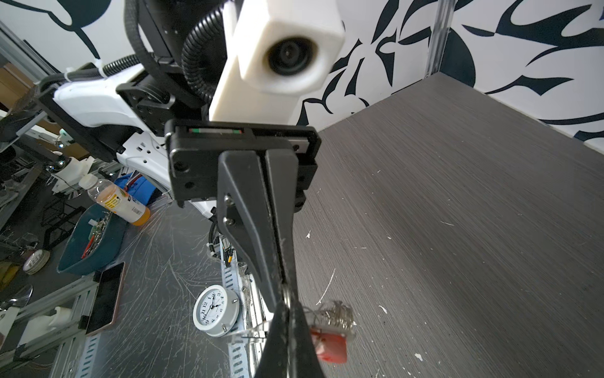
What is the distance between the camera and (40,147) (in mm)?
913

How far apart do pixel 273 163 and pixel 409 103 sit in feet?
2.350

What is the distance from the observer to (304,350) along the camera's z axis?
0.066m

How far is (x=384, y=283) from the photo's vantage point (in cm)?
40.9

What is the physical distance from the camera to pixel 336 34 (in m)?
0.079

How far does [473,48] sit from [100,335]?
1236 millimetres

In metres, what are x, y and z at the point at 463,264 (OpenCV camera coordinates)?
(0.325, 0.126, 0.389)

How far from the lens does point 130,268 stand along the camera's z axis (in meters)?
0.615

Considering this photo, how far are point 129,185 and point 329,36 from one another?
1004 mm

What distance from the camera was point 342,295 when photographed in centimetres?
41.7

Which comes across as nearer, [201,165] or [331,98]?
[201,165]

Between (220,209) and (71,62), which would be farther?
(71,62)

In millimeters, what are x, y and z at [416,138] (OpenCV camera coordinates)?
(357, -138, 584)

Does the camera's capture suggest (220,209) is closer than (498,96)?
Yes

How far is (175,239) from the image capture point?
630 millimetres

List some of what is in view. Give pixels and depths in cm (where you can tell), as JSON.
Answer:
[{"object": "red key", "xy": [329, 346]}, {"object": "round clock", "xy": [215, 309], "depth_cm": 43.1}]

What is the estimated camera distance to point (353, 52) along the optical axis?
2.152 ft

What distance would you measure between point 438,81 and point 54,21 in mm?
1005
